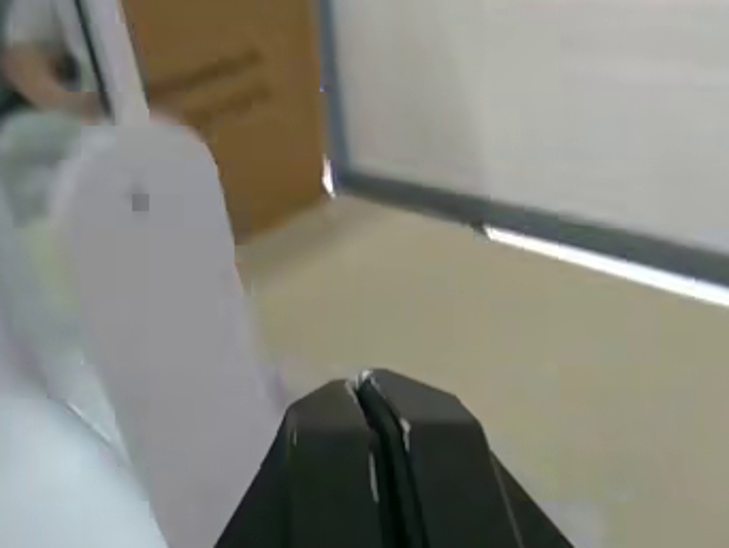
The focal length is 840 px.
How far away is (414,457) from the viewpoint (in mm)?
73

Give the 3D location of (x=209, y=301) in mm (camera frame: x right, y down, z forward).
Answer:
(-32, 6, 173)

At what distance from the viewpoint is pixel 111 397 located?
16.6cm

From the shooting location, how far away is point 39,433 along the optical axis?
27.4cm

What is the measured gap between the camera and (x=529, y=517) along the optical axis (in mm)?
70

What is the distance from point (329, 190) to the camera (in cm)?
82.0

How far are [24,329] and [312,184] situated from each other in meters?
0.504

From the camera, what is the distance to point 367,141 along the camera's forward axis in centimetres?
86.6

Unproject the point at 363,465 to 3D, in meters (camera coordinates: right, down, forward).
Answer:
(0.000, 0.016, 0.071)

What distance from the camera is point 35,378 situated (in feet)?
0.978

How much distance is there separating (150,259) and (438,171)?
68.1 cm

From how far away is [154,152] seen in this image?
15.3 centimetres

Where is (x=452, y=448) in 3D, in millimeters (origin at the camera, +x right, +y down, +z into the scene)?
(8, 15, 75)

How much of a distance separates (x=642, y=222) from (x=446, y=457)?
66.3cm

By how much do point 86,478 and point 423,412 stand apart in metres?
0.202

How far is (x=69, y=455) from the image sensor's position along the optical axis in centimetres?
26.2

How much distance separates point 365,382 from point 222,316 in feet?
0.304
